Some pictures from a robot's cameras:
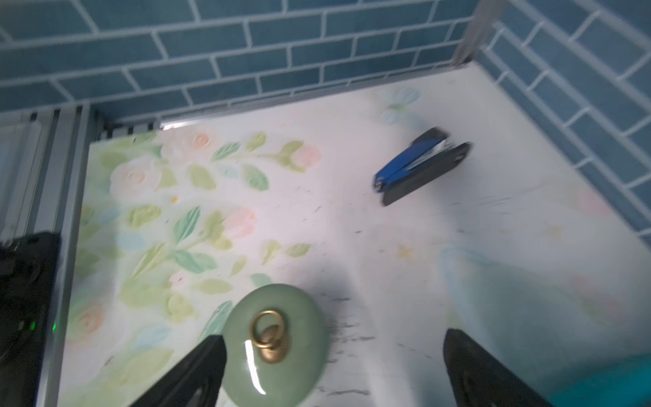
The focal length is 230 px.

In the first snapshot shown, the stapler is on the right.
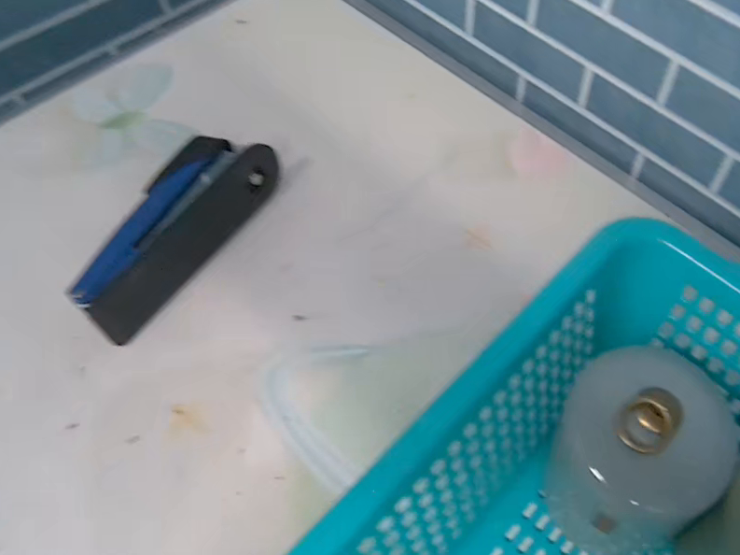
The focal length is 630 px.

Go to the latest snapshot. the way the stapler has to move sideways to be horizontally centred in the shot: right.
